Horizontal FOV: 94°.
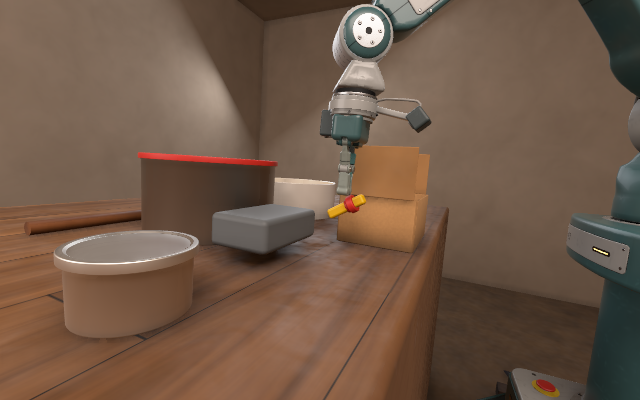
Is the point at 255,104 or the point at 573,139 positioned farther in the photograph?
the point at 255,104

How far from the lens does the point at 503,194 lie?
2389mm

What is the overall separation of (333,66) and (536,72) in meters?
1.673

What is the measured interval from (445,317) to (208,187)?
74.15 inches

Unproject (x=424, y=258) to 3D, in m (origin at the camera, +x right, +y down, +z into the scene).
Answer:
(0.169, 0.095, 0.483)

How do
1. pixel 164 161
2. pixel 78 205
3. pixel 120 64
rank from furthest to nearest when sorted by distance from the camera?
pixel 120 64
pixel 78 205
pixel 164 161

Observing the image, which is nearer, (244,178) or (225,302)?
(225,302)

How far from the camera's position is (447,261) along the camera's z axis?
2.604 m

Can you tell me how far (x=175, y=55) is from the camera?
229.8 centimetres

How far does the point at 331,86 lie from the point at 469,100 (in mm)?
1252

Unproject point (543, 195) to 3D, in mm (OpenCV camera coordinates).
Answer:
(1704, -34, 2278)

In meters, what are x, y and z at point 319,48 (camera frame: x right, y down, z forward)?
(-0.005, -1.502, 2.963)

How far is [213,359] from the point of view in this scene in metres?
0.205

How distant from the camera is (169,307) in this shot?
0.794 feet

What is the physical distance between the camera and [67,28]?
1676mm

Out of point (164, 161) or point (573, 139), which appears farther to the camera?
point (573, 139)

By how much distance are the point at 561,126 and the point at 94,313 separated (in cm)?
284.6

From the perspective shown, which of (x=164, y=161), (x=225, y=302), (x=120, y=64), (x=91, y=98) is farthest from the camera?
(x=120, y=64)

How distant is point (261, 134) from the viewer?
333.2cm

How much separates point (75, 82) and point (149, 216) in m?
1.840

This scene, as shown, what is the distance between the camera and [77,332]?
22.0 cm

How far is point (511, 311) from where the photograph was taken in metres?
2.035

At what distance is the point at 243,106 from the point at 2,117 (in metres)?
1.843
